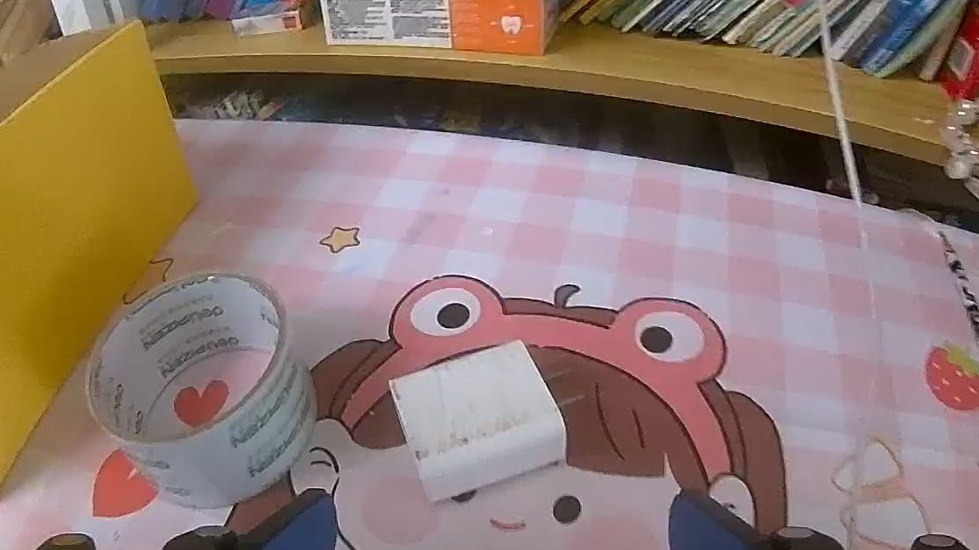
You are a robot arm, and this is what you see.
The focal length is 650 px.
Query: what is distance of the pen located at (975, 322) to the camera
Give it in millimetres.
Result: 262 millimetres
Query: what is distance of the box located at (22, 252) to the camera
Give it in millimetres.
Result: 225 millimetres
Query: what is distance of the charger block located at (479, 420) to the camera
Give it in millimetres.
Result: 212 millimetres
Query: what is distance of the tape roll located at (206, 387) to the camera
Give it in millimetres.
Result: 258 millimetres
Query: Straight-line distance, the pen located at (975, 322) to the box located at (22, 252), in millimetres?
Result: 446 millimetres
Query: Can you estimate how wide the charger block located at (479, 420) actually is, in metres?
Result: 0.050 metres
